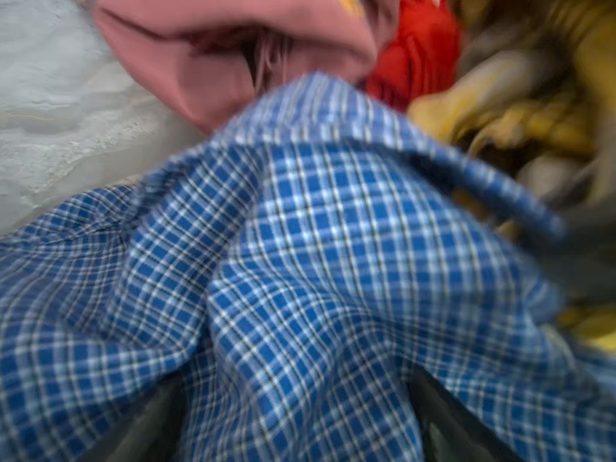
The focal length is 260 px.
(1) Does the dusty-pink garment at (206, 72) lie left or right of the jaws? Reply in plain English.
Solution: I'm going with left.
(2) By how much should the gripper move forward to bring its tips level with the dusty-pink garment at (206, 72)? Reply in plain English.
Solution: The dusty-pink garment at (206, 72) is 9.4 centimeters ahead.
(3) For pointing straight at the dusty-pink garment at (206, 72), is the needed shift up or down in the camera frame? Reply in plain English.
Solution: Shift up.
